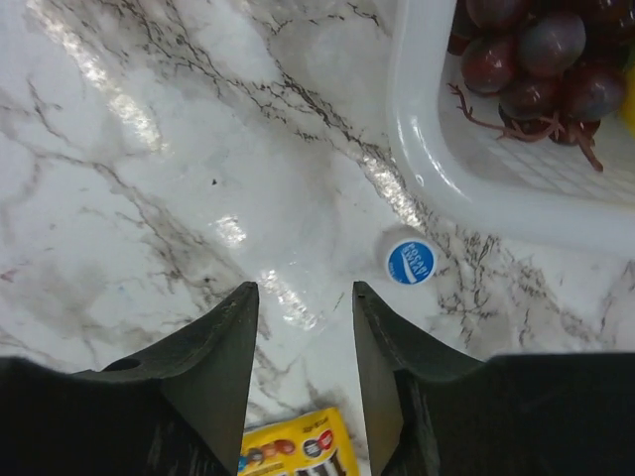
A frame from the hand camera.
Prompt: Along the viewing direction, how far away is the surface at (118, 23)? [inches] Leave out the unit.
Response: 7.3

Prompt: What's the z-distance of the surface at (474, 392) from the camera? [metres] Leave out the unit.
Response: 0.040

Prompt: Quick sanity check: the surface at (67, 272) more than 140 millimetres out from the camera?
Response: yep

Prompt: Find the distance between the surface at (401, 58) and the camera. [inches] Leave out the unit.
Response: 3.8

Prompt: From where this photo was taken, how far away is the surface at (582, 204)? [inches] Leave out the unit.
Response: 4.5

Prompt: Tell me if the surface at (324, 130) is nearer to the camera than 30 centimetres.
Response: yep

